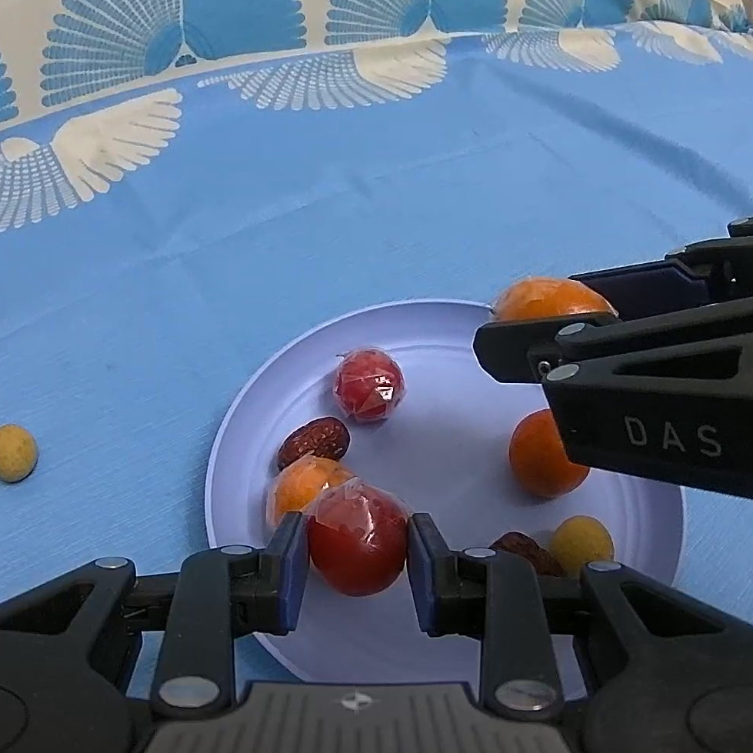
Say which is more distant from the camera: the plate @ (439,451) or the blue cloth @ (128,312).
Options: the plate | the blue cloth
the blue cloth
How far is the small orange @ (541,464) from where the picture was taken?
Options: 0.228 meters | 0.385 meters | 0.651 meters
0.228 meters
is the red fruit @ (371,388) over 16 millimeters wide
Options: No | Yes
Yes
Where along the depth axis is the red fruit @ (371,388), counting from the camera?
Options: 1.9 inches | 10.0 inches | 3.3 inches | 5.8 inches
10.0 inches
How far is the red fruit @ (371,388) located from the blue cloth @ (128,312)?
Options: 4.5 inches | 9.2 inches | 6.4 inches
6.4 inches
